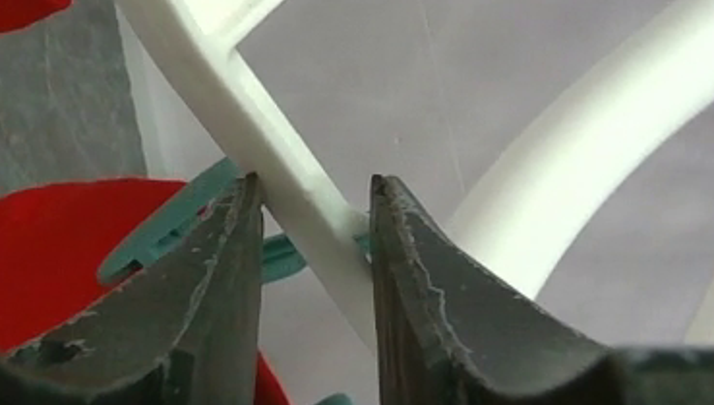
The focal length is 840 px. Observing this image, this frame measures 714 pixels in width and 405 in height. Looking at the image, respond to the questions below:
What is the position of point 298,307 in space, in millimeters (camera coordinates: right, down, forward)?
(-41, 72, 601)

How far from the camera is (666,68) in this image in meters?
0.190

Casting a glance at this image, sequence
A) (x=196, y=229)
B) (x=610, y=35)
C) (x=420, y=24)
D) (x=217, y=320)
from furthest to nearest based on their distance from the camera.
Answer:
(x=420, y=24) → (x=610, y=35) → (x=196, y=229) → (x=217, y=320)

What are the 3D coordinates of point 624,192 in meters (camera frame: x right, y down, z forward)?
(0.152, -0.007, 0.487)

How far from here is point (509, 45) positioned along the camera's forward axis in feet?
1.634

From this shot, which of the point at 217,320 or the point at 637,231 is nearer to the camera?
the point at 217,320

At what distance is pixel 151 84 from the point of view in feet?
2.090

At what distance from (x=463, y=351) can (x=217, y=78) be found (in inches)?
3.07

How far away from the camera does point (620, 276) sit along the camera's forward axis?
49.3 cm

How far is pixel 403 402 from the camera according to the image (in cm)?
8.8

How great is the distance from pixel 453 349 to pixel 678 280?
0.437 metres

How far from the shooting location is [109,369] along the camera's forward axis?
0.228 ft

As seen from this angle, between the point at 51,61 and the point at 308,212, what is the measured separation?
1.565ft

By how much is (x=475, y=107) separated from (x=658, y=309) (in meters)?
0.155

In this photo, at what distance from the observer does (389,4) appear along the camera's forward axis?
1.756 ft

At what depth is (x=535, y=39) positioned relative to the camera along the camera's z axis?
1.610ft
